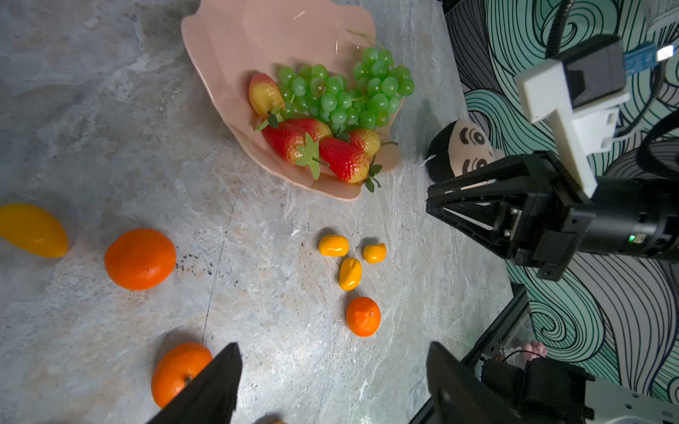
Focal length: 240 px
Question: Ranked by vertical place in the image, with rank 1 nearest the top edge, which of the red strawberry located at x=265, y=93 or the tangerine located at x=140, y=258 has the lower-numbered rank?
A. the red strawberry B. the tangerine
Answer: A

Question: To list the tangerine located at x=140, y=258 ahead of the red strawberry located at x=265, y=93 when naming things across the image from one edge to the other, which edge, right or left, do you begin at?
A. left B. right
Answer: A

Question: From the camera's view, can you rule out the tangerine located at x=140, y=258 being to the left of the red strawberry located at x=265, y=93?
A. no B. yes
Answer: A

